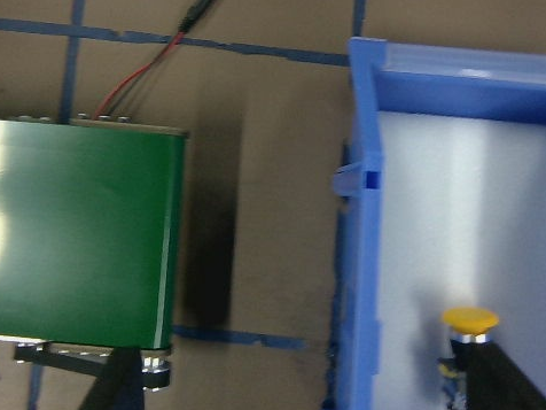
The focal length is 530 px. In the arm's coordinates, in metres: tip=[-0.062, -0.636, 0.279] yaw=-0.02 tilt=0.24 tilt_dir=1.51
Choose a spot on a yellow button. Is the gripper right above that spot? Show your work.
Yellow button: at (465, 319)
Going straight down, the gripper lands at: (276, 277)
Gap right in the image ~ 0.133 m
Gap up in the image ~ -0.028 m
Image right, in the arm's axes = (cos(yaw), sin(yaw)) = (cos(-0.02), sin(-0.02)) = (1.000, -0.020)
Image up, in the arm's axes = (-sin(yaw), cos(yaw)) = (0.020, 1.000)
Move = gap right * image right + gap up * image up = 0.133 * (1.000, -0.020) + (-0.028) * (0.020, 1.000) = (0.132, -0.031) m
Target = tip + move = (-0.062, -0.636) + (0.132, -0.031) = (0.070, -0.667) m
Length of the move = sqrt(0.132**2 + (-0.031)**2) = 0.136 m
Lined up (within 0.02 m)? 0.136 >= 0.02, so no
